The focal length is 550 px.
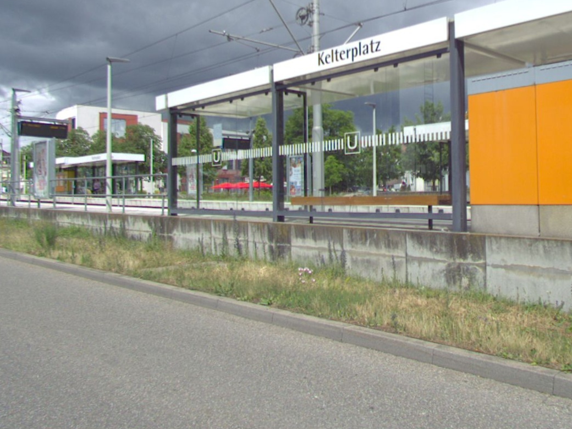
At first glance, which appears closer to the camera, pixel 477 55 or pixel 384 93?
pixel 477 55

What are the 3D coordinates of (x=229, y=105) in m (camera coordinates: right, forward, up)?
(-1.15, 11.57, 2.21)

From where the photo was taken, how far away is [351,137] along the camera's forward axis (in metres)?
8.10

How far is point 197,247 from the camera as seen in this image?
1122 centimetres

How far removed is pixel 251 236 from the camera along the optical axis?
990 centimetres

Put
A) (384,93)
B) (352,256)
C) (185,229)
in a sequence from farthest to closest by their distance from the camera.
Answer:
(185,229), (384,93), (352,256)

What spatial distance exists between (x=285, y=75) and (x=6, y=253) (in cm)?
724

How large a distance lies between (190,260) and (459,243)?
217 inches

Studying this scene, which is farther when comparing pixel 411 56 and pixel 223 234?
pixel 223 234

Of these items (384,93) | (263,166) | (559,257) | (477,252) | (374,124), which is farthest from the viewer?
(263,166)

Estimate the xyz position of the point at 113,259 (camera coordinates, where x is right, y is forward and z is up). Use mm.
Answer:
(-2918, 10040, -728)

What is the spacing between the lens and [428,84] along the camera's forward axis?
9.49 metres

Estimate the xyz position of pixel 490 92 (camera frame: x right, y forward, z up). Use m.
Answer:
(2.48, 6.35, 1.44)

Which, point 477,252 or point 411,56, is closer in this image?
point 477,252

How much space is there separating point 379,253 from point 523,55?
3.42 metres

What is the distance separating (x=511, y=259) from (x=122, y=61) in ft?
40.2

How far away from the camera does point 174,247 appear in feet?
39.0

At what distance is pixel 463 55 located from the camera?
7333 mm

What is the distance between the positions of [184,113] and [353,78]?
4.50m

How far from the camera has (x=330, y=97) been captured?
10775 millimetres

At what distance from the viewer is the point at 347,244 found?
807 cm

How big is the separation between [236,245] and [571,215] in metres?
5.72

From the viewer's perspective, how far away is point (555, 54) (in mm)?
7239
